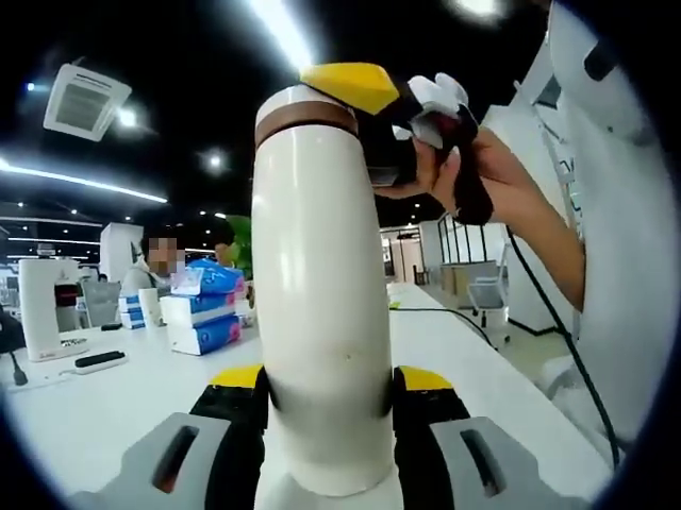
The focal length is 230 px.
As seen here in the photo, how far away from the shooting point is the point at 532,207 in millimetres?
130

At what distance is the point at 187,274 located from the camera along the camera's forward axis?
37.5 centimetres
